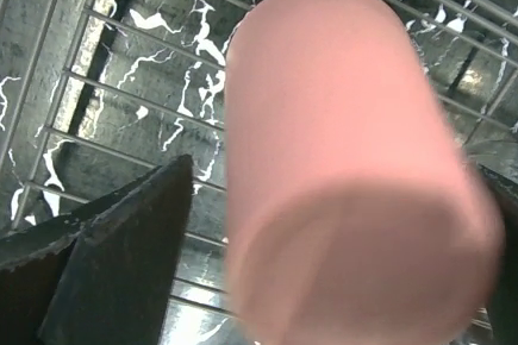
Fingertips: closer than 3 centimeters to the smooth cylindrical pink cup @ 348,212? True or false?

false

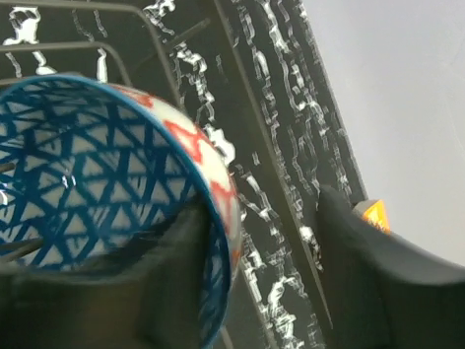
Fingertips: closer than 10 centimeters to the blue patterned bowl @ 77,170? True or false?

true

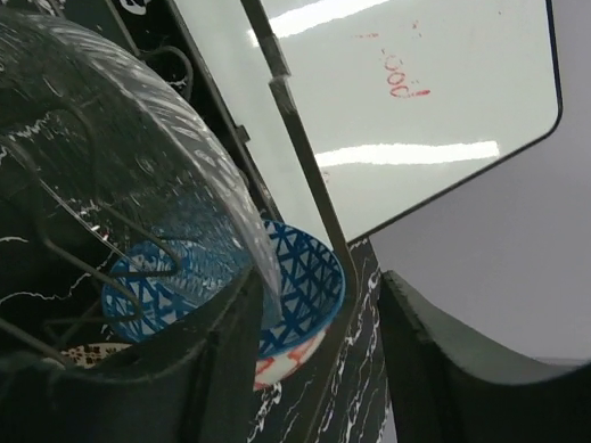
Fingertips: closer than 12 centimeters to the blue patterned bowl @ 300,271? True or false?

true

